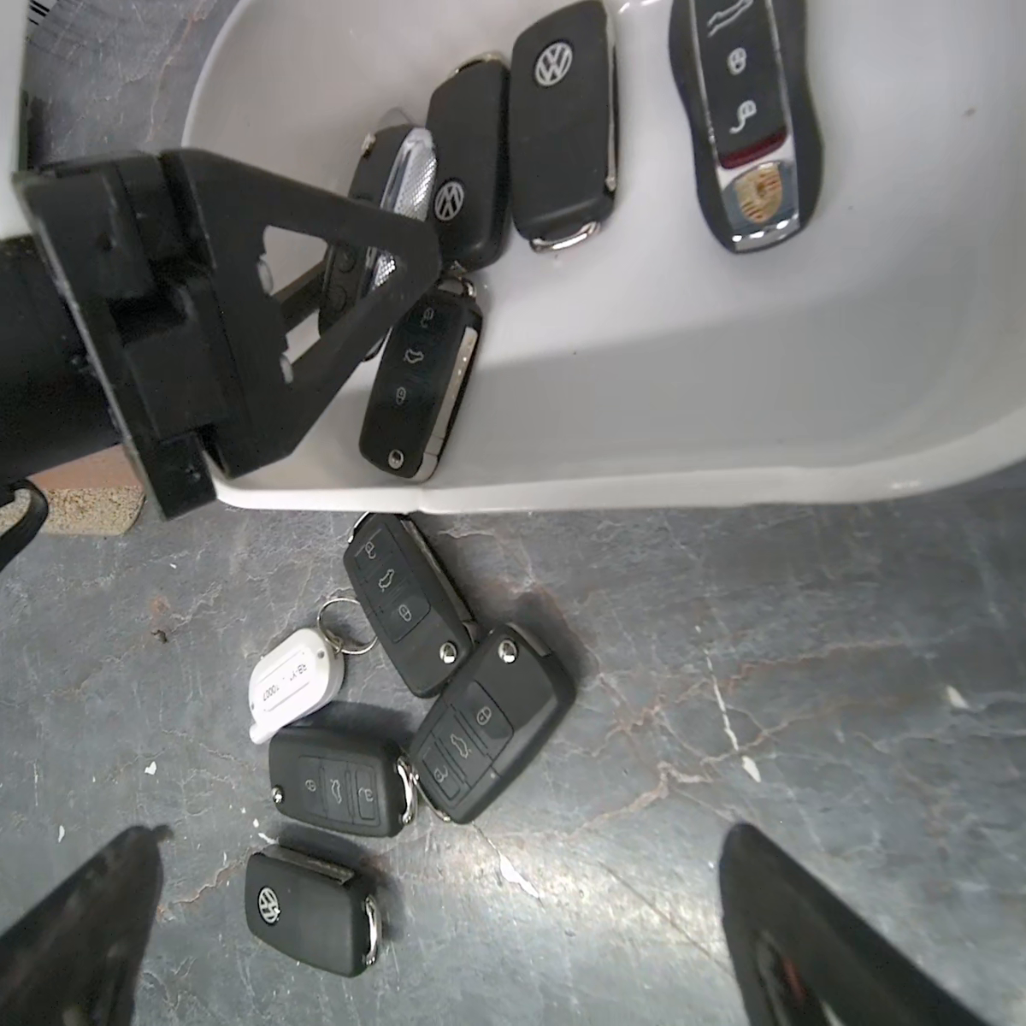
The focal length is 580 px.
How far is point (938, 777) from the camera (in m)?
0.134
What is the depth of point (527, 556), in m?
0.197
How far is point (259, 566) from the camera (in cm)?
27.4
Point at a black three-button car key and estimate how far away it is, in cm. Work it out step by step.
Location: (341, 778)
Endpoints: (332, 829), (351, 734)
Apparent span = sqrt((351 - 332)^2 + (829 - 734)^2) = 97 px
Real span: about 3.5 cm
Depth = focal length * real span / apparent span = 580 * 3.5 / 97 = 20.9 cm
